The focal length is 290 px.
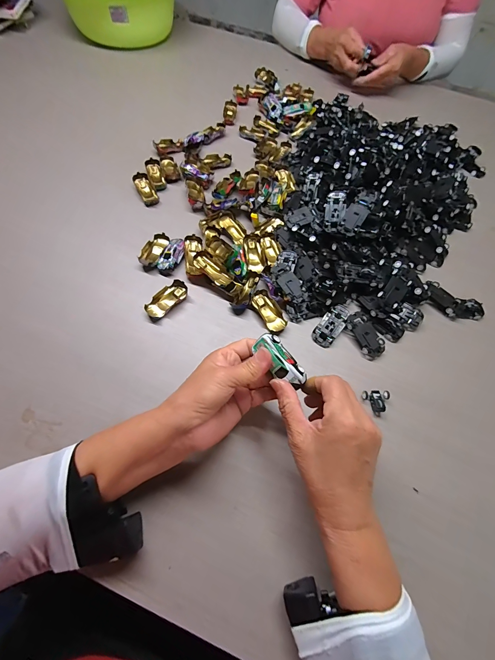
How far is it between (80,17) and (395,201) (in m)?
0.88

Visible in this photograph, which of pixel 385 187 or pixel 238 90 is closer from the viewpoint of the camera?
pixel 385 187

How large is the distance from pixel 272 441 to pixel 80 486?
0.628 feet

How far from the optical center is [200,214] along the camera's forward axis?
512 millimetres

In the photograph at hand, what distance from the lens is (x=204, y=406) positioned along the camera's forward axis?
26.1 cm

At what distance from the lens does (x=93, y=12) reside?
2.185ft

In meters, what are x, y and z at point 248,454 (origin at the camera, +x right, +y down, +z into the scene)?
(0.001, 0.140, 0.325)

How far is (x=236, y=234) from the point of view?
0.47 meters

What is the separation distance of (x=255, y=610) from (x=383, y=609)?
117 millimetres

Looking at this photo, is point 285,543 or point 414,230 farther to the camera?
point 414,230

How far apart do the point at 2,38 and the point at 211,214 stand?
33.77 inches

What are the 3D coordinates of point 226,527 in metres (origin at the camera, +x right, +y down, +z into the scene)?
(-0.022, 0.200, 0.294)

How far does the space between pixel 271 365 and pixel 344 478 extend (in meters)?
0.12

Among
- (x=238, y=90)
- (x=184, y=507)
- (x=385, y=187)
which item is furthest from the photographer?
(x=238, y=90)

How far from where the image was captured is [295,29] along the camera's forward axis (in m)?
0.76

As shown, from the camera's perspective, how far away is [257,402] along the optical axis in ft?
1.04

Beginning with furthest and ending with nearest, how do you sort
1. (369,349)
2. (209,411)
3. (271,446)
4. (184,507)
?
(369,349)
(271,446)
(184,507)
(209,411)

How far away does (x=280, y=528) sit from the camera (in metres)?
0.29

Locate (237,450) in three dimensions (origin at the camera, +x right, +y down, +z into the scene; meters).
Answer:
(-0.012, 0.136, 0.326)

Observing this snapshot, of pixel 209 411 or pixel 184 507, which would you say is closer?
pixel 209 411

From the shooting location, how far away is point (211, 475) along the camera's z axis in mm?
313

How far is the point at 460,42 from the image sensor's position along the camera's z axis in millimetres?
761
